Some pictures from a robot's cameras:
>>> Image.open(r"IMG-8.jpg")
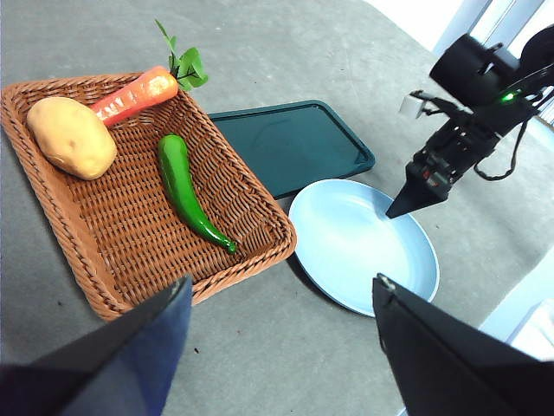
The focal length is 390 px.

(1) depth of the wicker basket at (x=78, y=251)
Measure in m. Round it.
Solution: Approx. 0.30 m
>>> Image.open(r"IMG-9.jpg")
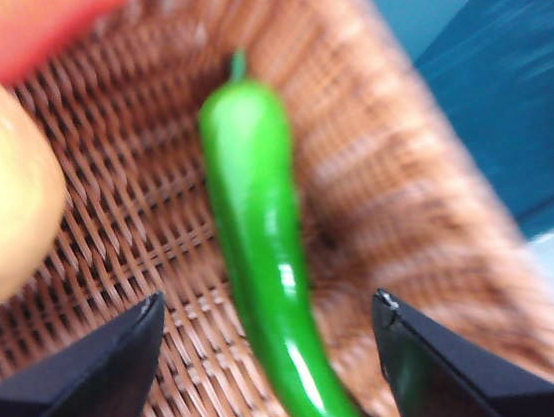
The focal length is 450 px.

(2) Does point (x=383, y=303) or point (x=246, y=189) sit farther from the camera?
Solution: Point (x=246, y=189)
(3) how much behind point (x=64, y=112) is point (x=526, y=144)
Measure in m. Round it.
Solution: Approx. 0.03 m
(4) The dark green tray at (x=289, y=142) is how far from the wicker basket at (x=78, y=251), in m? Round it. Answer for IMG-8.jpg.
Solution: Approx. 0.34 m
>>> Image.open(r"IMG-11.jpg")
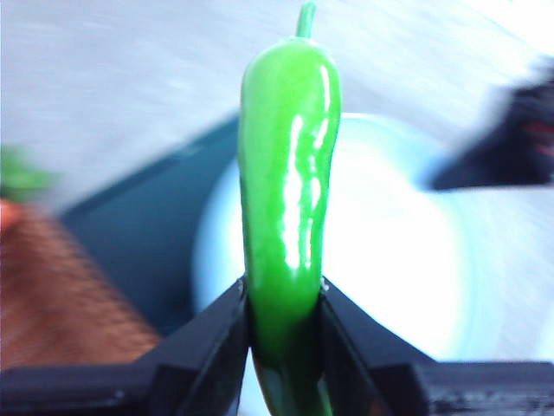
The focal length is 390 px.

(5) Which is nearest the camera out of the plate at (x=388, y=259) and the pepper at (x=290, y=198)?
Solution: The pepper
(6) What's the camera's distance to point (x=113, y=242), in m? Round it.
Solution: Approx. 0.36 m
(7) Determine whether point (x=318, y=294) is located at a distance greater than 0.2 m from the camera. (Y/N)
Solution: N
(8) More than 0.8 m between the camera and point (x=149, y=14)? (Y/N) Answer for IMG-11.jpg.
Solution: N
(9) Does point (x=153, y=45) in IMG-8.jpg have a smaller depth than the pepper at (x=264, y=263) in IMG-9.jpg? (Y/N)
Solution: N
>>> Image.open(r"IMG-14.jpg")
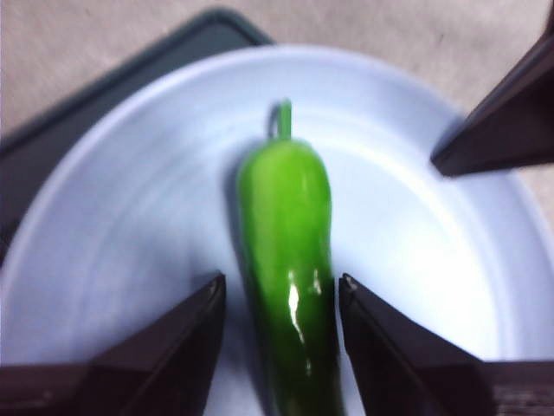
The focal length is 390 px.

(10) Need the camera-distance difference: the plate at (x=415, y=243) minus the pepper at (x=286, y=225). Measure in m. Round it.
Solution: Approx. 0.05 m
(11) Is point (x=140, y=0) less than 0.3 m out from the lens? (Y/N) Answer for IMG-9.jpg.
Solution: Y
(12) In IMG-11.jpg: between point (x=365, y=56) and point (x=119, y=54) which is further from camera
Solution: Point (x=365, y=56)
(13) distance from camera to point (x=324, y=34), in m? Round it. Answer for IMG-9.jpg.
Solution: Approx. 0.14 m
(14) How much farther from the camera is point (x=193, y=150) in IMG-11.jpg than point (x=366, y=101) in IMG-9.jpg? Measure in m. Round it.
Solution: 0.29 m
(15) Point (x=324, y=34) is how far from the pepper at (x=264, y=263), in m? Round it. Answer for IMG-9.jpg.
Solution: Approx. 0.07 m
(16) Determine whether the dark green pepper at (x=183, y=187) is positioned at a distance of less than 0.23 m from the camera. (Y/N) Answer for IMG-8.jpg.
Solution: N
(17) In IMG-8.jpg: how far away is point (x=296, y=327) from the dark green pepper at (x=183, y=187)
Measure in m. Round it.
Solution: Approx. 0.18 m
